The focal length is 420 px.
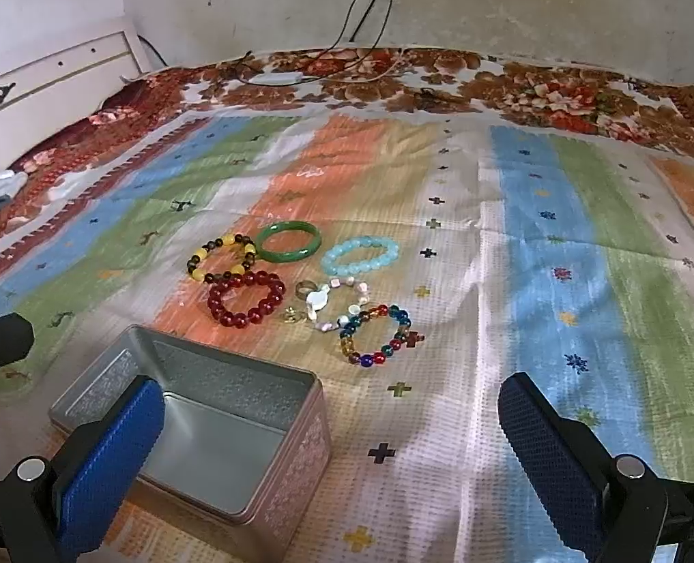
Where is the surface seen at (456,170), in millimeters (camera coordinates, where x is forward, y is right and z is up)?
(582, 160, 160)

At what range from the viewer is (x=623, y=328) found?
324mm

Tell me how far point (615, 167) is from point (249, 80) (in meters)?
0.934

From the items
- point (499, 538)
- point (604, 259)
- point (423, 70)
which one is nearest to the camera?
point (499, 538)

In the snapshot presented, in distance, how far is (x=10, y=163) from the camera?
0.784 metres

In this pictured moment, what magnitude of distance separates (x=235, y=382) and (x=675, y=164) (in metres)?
0.870

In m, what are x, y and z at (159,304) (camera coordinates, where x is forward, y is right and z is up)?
(0.376, -0.180, -0.023)

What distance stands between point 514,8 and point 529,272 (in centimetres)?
91.6

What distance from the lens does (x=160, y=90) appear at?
1048 mm

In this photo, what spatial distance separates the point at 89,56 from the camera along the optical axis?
1000 millimetres

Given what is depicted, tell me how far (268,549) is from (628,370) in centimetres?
29.9

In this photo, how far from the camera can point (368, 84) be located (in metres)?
0.952

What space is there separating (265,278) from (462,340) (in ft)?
0.631

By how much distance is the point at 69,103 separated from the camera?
0.945 metres

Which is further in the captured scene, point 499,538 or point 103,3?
point 103,3

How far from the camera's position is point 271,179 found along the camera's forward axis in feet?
1.927

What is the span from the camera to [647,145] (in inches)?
27.46

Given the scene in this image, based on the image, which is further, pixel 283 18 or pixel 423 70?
pixel 283 18

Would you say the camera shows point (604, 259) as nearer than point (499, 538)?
No

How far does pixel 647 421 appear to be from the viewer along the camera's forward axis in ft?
0.796

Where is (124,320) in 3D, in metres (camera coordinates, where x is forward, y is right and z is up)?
(0.354, -0.208, -0.037)

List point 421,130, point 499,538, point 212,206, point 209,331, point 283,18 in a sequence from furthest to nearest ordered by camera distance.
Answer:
point 283,18 > point 421,130 > point 212,206 > point 209,331 > point 499,538

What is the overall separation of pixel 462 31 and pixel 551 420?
1.169 metres
